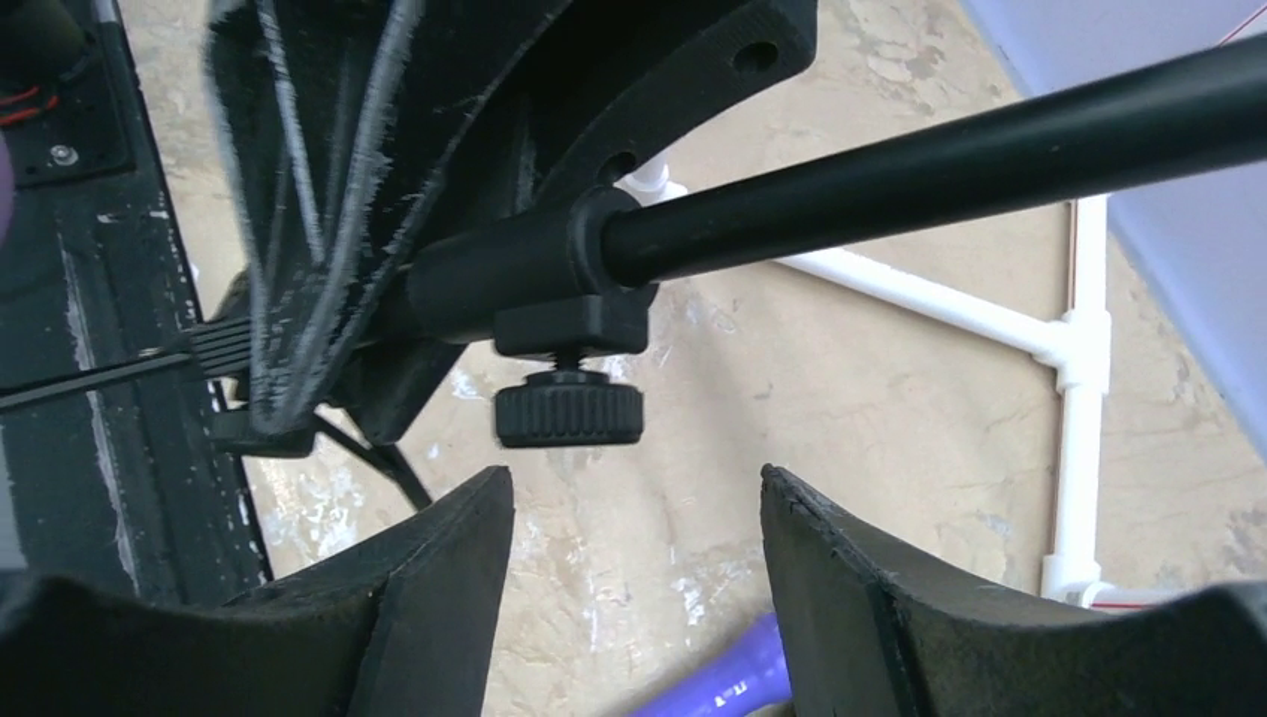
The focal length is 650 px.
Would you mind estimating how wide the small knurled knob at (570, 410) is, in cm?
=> 1.1 cm
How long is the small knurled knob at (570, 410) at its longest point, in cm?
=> around 2.1 cm
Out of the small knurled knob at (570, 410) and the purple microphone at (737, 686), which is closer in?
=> The small knurled knob, by the look of it.
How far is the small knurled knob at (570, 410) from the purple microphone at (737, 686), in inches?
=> Around 13.2 in.
